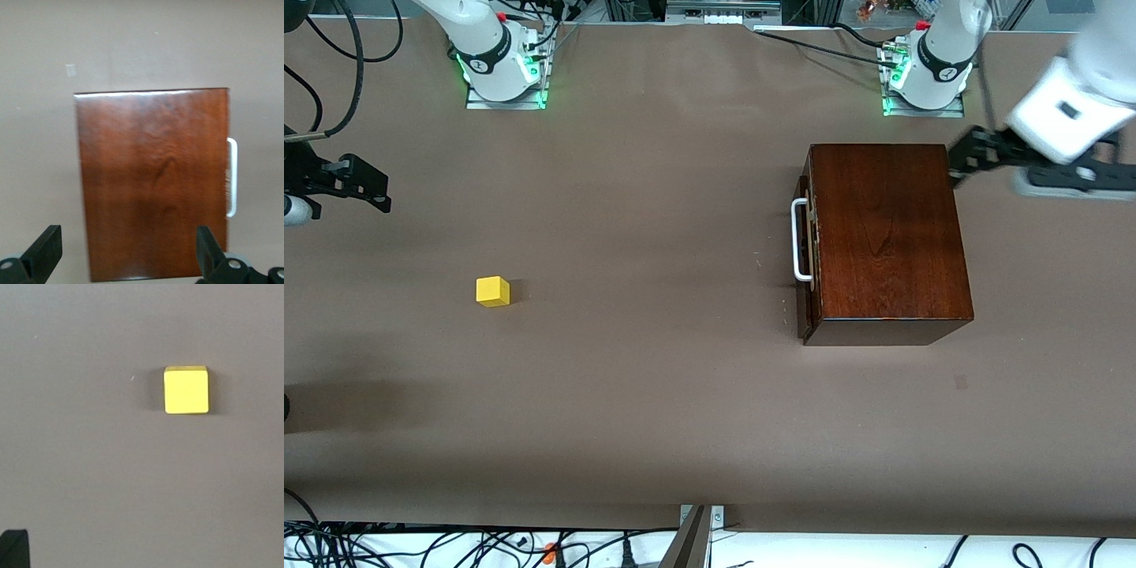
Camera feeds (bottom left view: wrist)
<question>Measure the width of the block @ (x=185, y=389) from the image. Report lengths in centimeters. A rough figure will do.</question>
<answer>~5 centimeters</answer>
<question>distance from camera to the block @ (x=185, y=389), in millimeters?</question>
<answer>~529 millimeters</answer>
